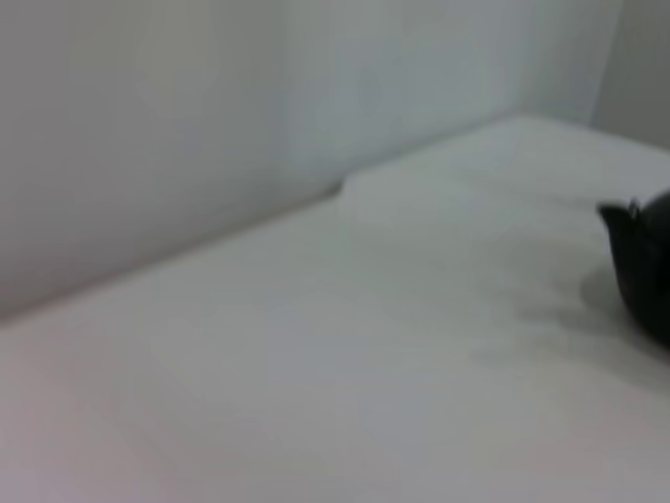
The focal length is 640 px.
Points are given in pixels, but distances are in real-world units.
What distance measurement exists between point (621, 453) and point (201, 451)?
20.6 centimetres

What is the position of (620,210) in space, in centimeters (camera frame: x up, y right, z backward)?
(2.5, 16.4, -36.2)

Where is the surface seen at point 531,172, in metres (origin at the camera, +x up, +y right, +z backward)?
(0.088, 0.217, -0.684)

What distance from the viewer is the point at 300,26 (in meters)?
0.507

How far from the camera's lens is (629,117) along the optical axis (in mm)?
1053

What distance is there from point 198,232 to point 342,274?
0.419ft

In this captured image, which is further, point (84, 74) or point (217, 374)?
point (84, 74)

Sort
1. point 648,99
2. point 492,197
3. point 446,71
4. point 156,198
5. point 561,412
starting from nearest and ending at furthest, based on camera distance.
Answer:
point 561,412, point 156,198, point 492,197, point 446,71, point 648,99

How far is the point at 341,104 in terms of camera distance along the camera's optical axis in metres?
0.584

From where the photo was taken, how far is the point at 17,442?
29.6 cm

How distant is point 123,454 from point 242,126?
0.282 metres

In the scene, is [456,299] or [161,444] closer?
[161,444]

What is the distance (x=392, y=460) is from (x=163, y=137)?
0.271 meters

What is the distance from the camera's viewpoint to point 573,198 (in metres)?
0.625

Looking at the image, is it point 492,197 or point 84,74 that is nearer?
point 84,74

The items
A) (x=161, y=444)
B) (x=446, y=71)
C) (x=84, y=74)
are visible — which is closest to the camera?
(x=161, y=444)

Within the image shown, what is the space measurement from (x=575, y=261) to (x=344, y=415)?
269mm

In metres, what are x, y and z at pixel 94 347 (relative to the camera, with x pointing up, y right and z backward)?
(-0.052, -0.132, -0.362)

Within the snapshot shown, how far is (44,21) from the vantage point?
0.356m

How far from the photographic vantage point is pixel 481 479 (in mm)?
298

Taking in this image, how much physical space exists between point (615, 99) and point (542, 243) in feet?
2.148

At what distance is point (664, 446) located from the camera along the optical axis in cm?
32.7

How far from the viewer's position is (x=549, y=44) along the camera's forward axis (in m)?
0.866
